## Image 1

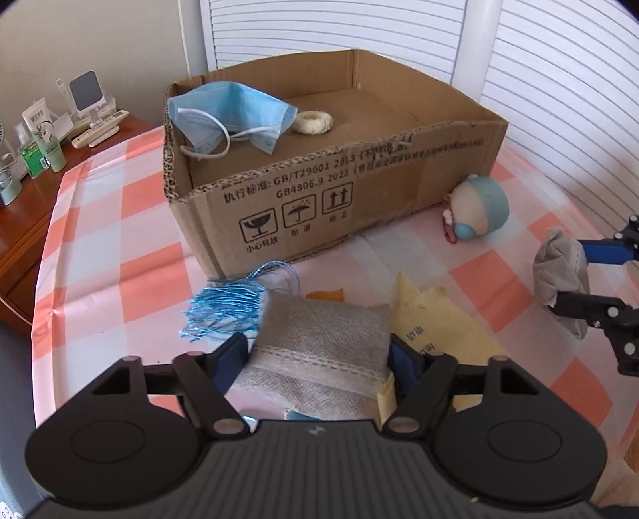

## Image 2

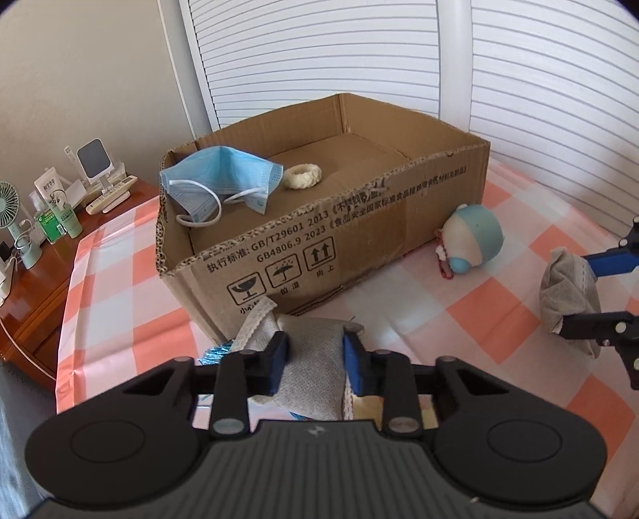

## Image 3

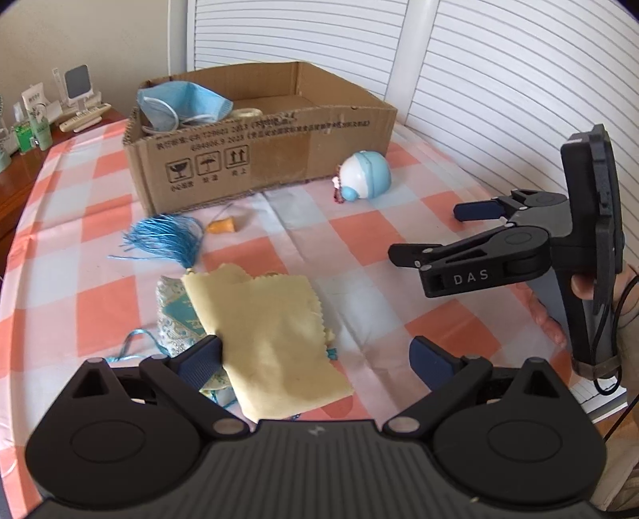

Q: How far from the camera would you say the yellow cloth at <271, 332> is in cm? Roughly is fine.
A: 15 cm
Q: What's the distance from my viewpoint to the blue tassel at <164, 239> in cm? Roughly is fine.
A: 22 cm
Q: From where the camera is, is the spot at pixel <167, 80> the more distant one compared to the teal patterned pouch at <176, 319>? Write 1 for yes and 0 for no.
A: 1
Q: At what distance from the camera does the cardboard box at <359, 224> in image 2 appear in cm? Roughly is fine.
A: 18 cm
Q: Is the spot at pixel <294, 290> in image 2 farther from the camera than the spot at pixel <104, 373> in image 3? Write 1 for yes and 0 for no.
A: 1
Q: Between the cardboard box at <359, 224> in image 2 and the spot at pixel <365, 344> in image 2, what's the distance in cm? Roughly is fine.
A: 8 cm
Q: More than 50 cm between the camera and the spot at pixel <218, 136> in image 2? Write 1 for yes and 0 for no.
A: 0
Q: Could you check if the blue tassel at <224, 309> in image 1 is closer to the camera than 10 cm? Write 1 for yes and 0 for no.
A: 0
